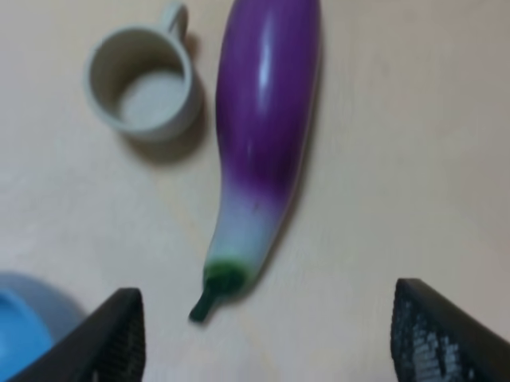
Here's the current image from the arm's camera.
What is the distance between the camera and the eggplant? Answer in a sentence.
The image puts the eggplant at a depth of 0.226 m.
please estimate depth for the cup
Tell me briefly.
The cup sits 0.274 m from the camera.
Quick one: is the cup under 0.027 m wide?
No
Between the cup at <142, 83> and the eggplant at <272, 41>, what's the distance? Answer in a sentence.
A straight line from the cup at <142, 83> to the eggplant at <272, 41> would be 0.086 m long.
